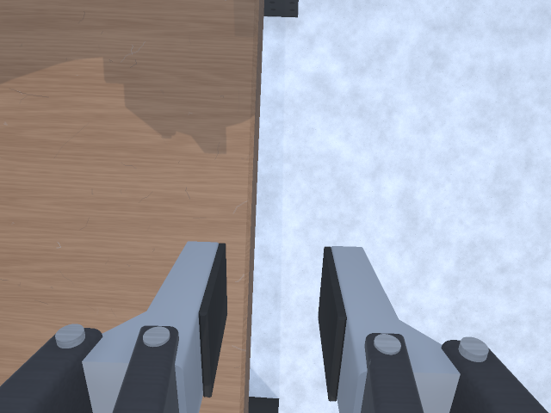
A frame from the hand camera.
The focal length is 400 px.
Operator: Let me know the depth of the spot at (27, 42). Measure in inches. Answer in JSON.
Robot: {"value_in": 7.5}
Operator: distance camera the spot at (357, 202)
Measure in inches. Answer in JSON.
Robot: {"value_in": 41.5}
Operator: how far between the spot at (27, 42) and the spot at (139, 163)
Measure in inches. Answer in JSON.
Robot: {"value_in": 3.0}
Operator: More than 80 inches between the camera and the spot at (511, 116)? Answer in JSON.
Robot: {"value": false}
Operator: The spot at (139, 163) nearer to the lens than the spot at (411, 117)? Answer in JSON.
Robot: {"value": true}
Operator: Please estimate how far the spot at (357, 202) lies from the spot at (411, 117). Measure in inches. Answer in JSON.
Robot: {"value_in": 10.0}
